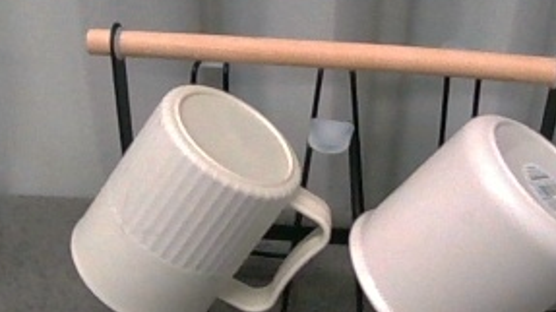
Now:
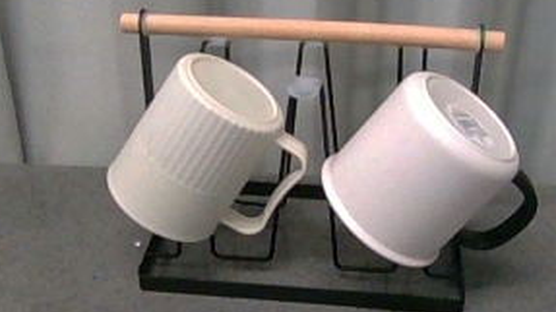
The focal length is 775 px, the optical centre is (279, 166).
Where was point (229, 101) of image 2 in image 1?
[230, 157]
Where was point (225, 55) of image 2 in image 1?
[223, 81]
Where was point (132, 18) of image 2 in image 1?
[102, 36]
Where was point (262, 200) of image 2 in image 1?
[270, 251]
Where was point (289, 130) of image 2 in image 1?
[306, 182]
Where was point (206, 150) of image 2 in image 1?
[200, 221]
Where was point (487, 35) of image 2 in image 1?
out of view
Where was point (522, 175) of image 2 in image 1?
out of view
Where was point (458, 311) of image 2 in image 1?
out of view
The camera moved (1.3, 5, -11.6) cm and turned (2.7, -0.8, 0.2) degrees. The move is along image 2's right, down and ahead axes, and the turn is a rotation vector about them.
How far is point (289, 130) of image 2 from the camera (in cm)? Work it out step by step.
Match in image 1: (306, 182)
Lens distortion: small
With the camera's turn undone = (306, 182) rotated by (-2.7, 0.8, -0.2) degrees = (317, 219)
Disparity in y = 219 - 130 = 89 px
Pixels from centre = 219 - 166 = 53 px
Depth = (focal length * move down - pixels from centre * move ahead) / disparity = (775 * 5 - 53 * (-11.6)) / 89 = (3875 - (-614.8)) / 89 = 4489.8 / 89 = 50.4 cm
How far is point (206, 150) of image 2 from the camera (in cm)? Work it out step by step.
Match in image 1: (200, 221)
Lens distortion: small
With the camera's turn undone = (200, 221) rotated by (-2.7, 0.8, -0.2) degrees = (211, 258)
Disparity in y = 258 - 150 = 108 px
Pixels from centre = 258 - 166 = 92 px
Depth = (focal length * move down - pixels from centre * move ahead) / disparity = (775 * 5 - 92 * (-11.6)) / 108 = (3875 - (-1067.2)) / 108 = 4942.2 / 108 = 45.8 cm
